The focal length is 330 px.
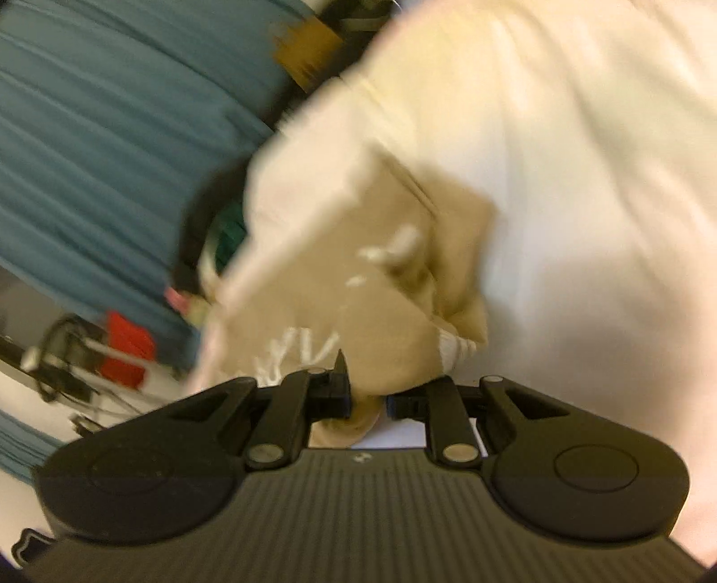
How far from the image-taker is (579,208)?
0.141 meters

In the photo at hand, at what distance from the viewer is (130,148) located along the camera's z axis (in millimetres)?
1062

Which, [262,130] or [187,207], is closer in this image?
[187,207]

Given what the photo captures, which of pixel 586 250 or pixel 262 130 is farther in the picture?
pixel 262 130

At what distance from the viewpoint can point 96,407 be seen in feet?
4.173

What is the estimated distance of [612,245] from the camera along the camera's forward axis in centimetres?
12.2

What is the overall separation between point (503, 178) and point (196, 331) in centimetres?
134.6

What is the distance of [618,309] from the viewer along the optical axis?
113 mm

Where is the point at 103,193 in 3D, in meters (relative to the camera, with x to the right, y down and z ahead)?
(-1.101, -0.367, 1.059)

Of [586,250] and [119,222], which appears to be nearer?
[586,250]

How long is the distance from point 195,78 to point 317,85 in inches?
29.43

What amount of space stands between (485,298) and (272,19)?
1.665m

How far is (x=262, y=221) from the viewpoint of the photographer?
0.439 metres

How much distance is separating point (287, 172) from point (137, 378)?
1085 mm

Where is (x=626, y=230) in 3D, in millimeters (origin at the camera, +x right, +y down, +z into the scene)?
(121, -23, 118)

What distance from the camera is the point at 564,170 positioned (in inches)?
5.97

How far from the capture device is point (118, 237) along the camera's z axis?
3.745 feet

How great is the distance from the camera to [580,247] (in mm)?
135

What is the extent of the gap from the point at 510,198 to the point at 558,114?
67 mm

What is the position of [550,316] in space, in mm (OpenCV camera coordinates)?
(86, 17, 138)

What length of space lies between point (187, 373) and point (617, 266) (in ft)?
4.425

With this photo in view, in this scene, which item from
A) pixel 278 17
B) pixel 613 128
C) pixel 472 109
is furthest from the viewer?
pixel 278 17

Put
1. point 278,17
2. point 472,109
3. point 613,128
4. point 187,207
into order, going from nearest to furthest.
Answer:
point 613,128 < point 472,109 < point 187,207 < point 278,17
